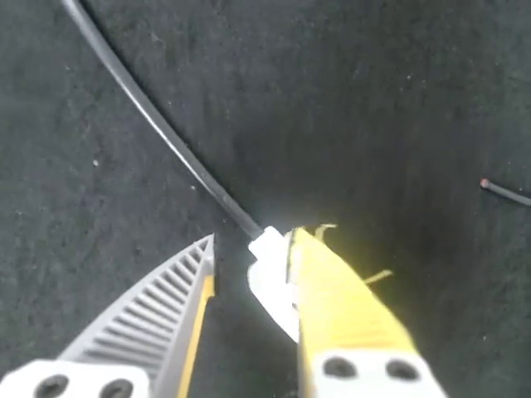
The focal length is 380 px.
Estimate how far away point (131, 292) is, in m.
0.097
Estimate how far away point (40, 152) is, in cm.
11.9
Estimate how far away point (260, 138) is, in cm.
12.6
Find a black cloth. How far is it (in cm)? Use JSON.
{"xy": [398, 100], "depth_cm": 12.8}
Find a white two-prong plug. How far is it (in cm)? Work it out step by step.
Pixel: (270, 282)
Endpoints: (267, 227), (274, 321)
Apparent size = sqrt((274 - 267)^2 + (321 - 227)^2) = 94 px
Physical size ≈ 3.6 cm
Depth = focal length * physical size / apparent size = 380 * 3.6 / 94 = 14.6 cm
